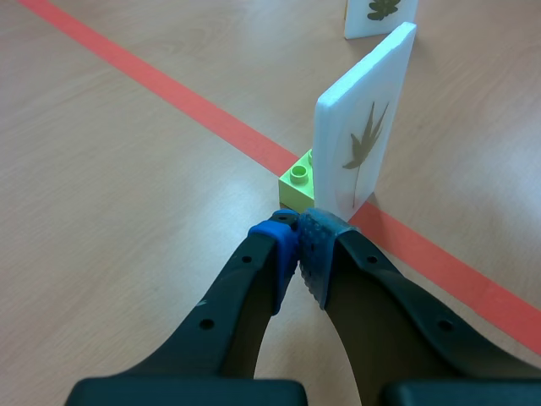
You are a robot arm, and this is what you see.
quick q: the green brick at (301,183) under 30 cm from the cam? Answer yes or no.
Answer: yes
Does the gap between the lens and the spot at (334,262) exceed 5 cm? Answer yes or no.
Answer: yes
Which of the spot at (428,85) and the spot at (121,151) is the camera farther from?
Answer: the spot at (428,85)
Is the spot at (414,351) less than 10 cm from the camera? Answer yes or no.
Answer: yes
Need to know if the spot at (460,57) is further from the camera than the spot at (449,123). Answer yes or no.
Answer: yes
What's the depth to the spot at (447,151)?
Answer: around 20.6 cm
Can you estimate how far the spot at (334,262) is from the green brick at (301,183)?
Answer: around 7.3 cm
